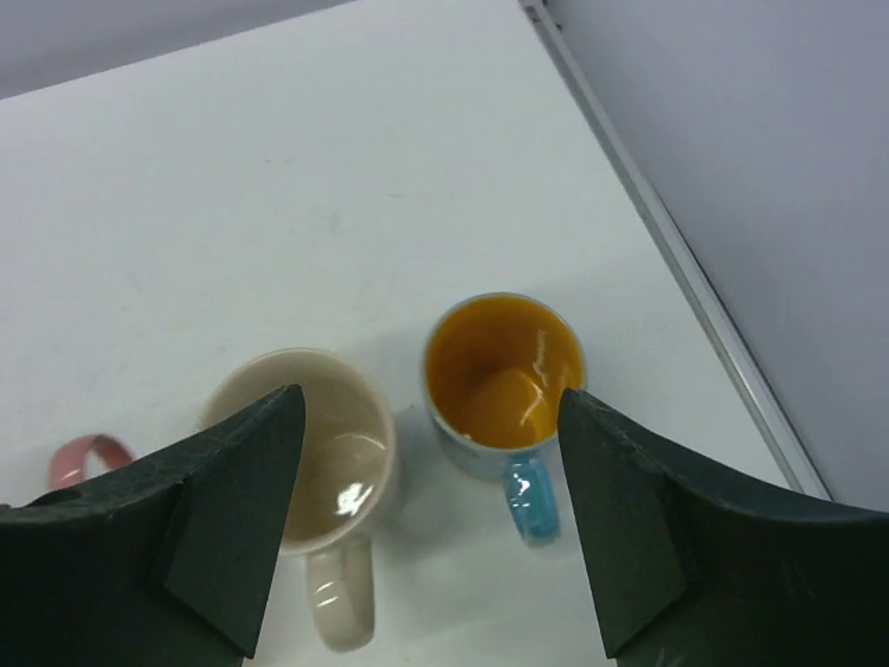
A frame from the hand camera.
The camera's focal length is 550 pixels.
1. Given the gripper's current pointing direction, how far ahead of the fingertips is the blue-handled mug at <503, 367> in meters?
0.142 m
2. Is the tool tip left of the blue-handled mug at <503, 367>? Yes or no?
yes
